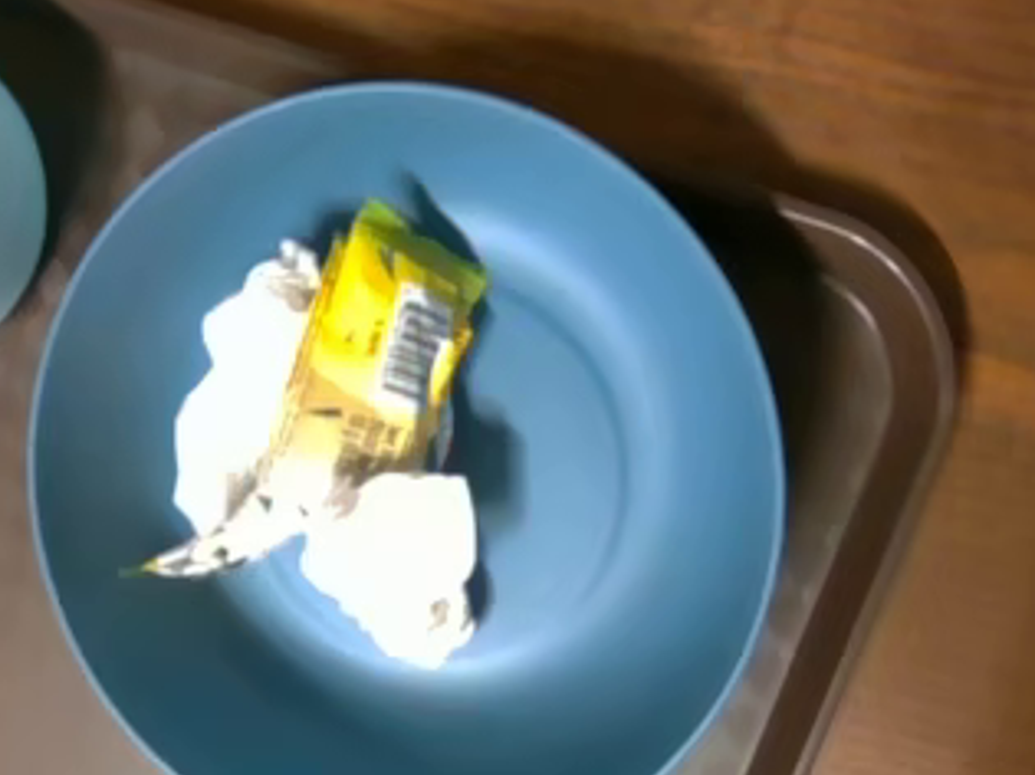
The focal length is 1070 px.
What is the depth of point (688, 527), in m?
0.285
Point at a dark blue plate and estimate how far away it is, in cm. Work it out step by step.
Position in the image: (405, 770)
Opposite edges: (72, 642), (739, 309)
Size in pixels = √((739 - 72)² + (642 - 309)²) = 746 px
Real size ≈ 20.0 cm
Distance from the camera = focal length × real size / size in pixels = 1070 × 20.0 / 746 = 28.7 cm
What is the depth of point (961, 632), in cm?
29.4
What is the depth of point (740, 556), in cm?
26.3
